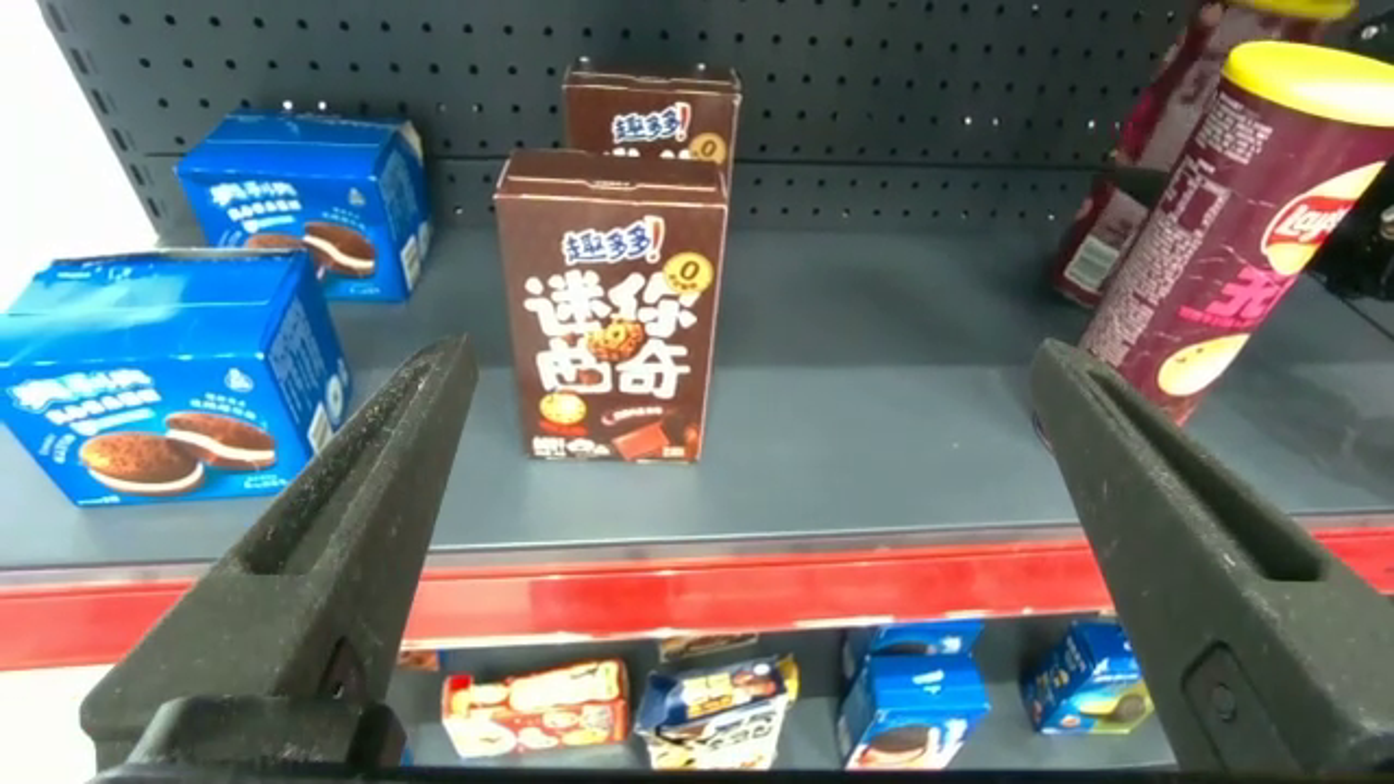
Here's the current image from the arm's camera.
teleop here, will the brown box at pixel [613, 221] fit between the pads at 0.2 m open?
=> Yep
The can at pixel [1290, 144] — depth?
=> ~0.273 m
